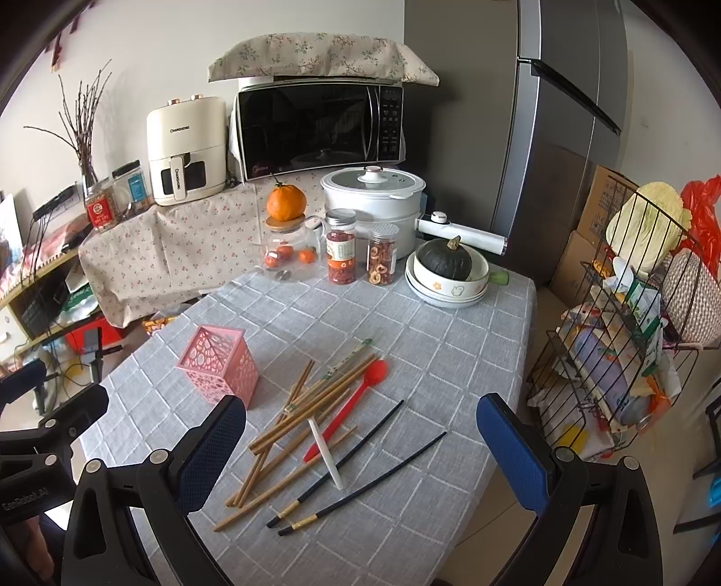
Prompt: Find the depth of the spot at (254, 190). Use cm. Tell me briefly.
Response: The range from the camera to the spot at (254, 190) is 65.9 cm.

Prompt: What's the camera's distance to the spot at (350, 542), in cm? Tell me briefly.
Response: From the viewpoint of this photo, the spot at (350, 542) is 23.8 cm away.

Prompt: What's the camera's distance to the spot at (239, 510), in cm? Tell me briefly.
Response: From where the picture was taken, the spot at (239, 510) is about 24.9 cm away.

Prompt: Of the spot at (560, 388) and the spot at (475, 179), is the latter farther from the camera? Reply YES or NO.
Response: YES

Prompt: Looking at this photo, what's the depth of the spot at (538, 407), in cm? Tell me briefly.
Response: From where the picture was taken, the spot at (538, 407) is about 55.4 cm away.

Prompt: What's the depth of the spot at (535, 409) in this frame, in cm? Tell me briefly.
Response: In camera coordinates, the spot at (535, 409) has a depth of 58.0 cm.

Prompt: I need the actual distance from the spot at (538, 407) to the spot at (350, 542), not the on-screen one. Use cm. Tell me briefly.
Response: The spot at (350, 542) lies at a distance from the spot at (538, 407) of about 54.6 cm.

